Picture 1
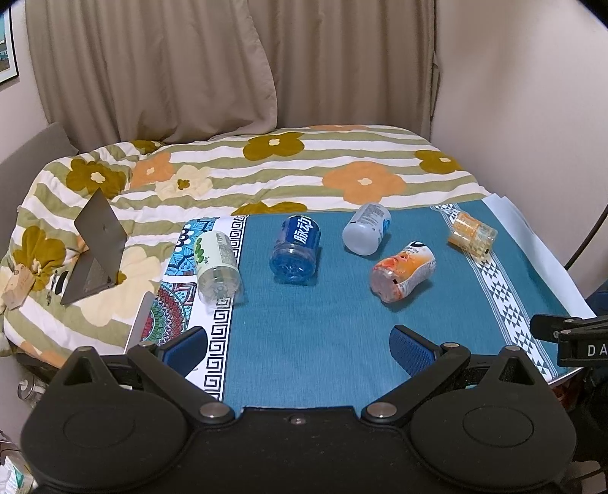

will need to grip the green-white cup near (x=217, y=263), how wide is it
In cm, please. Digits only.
5.9

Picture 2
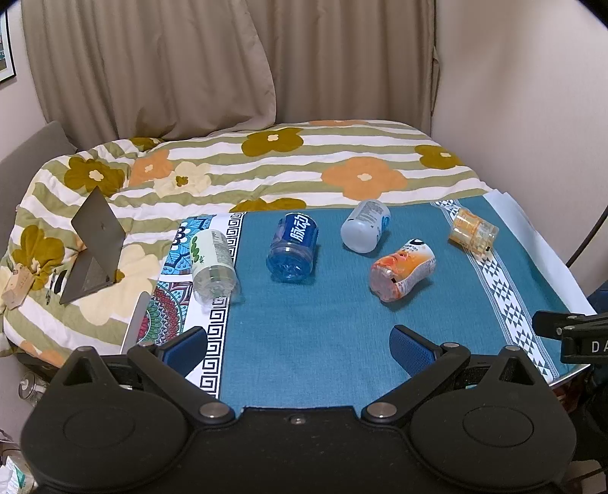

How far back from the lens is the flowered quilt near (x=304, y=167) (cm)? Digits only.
99.2

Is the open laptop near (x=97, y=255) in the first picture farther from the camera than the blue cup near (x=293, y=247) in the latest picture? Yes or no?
Yes.

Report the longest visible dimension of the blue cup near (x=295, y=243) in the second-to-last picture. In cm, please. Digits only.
10.3

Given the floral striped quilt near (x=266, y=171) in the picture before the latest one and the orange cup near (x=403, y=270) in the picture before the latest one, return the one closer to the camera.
orange cup

